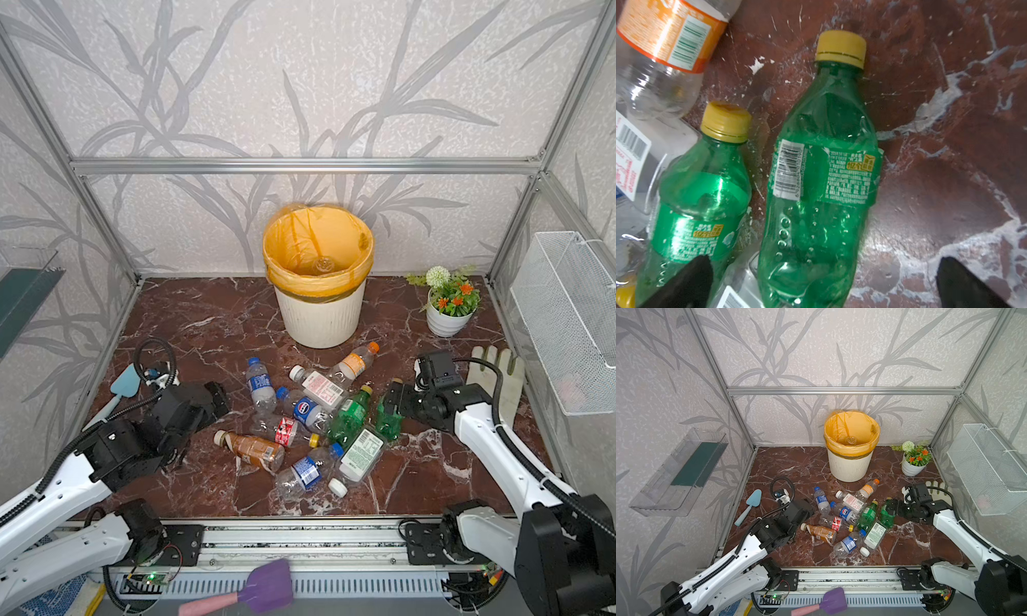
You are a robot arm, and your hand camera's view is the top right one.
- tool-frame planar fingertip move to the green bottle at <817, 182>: left by 0.0 centimetres, up by 0.1 centimetres
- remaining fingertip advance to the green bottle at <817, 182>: 4.9 centimetres
